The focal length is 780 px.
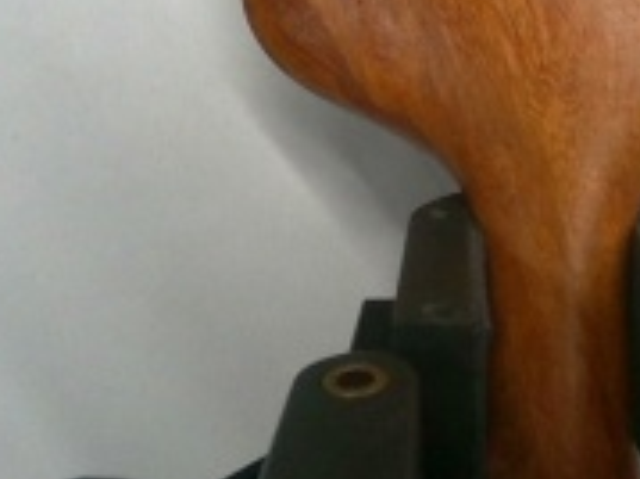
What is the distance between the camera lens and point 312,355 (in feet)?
0.422

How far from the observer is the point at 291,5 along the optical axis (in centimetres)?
9.1

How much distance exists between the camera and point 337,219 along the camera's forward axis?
13.1 centimetres

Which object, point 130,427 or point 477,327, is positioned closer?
point 477,327

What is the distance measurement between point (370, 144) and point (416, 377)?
6.6 centimetres

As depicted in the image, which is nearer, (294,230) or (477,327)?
(477,327)

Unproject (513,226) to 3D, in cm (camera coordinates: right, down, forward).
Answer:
(2.2, -0.1, 8.6)

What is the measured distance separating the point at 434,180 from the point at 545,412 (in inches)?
2.06

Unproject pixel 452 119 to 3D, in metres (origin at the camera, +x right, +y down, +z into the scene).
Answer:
(0.015, -0.014, 0.088)

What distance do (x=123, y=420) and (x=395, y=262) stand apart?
2.02 inches

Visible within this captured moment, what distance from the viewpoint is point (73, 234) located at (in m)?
0.143

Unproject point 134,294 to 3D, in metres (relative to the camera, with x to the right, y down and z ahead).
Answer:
(-0.030, 0.009, 0.139)

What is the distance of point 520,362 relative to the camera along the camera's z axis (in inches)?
3.31

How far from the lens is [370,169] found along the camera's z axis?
13.1 centimetres

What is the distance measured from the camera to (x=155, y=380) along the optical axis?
5.33 inches

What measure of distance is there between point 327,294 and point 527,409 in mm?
52

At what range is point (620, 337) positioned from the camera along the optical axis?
85mm

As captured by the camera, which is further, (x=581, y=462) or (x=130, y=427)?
(x=130, y=427)

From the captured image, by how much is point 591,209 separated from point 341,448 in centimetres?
4.1

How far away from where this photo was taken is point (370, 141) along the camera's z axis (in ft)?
0.431
